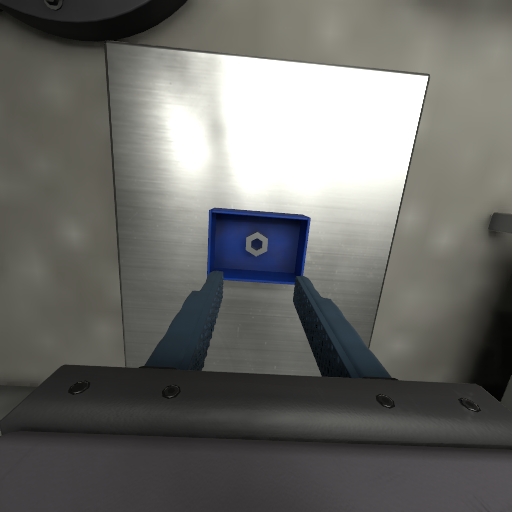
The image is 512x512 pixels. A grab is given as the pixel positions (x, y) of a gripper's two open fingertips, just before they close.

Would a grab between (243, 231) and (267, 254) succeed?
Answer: Yes

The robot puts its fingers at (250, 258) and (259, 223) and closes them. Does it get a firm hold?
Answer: Yes

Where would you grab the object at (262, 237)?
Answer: [[239, 244], [273, 240]]

